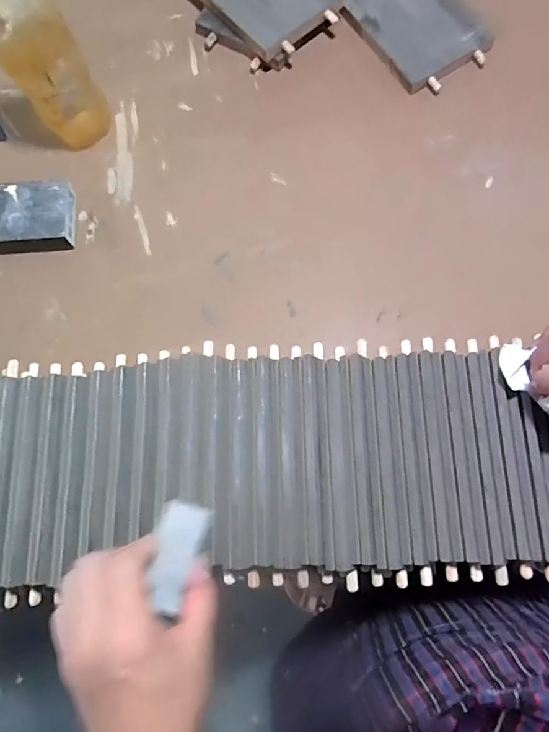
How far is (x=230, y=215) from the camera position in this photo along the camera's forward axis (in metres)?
0.52

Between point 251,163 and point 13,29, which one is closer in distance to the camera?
point 13,29

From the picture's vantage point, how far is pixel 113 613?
26.6 centimetres

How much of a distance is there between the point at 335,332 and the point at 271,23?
0.36 m

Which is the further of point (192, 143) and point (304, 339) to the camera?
point (192, 143)

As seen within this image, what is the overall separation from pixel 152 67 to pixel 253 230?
256 mm

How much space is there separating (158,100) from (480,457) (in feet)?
1.71

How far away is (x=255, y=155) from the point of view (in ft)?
1.79

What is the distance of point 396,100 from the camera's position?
551 mm

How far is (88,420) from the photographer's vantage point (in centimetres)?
37.3

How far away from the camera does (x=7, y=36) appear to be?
1.430 feet

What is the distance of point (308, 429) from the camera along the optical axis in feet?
1.20

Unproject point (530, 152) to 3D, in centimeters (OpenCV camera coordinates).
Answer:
(28.0, -23.4, 52.6)

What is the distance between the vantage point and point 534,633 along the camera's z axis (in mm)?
343

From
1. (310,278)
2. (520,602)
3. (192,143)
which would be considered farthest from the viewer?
(192,143)

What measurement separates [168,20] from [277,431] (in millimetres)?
540

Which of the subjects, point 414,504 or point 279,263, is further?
point 279,263

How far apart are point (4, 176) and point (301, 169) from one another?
1.098 feet

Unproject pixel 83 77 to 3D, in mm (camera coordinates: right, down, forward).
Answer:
(-193, -291, 503)

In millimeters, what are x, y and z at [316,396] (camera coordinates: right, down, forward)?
(32, 23, 370)

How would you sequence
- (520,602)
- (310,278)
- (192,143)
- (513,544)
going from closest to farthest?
1. (513,544)
2. (520,602)
3. (310,278)
4. (192,143)

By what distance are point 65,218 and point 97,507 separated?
31.3 centimetres

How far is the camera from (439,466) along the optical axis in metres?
0.35
